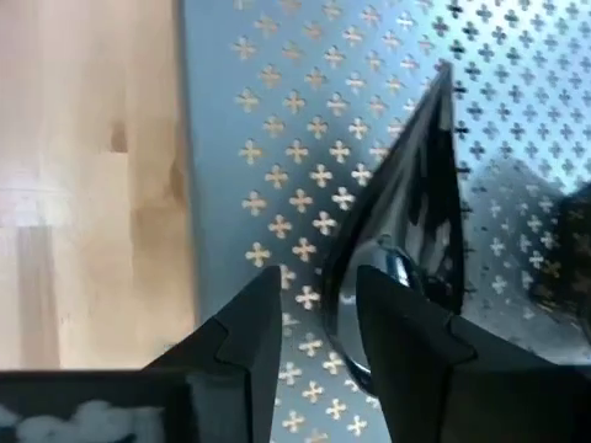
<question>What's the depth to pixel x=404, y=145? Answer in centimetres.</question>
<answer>That's 13.9 cm.</answer>
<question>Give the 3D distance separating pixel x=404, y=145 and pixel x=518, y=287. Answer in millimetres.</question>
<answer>88 mm</answer>
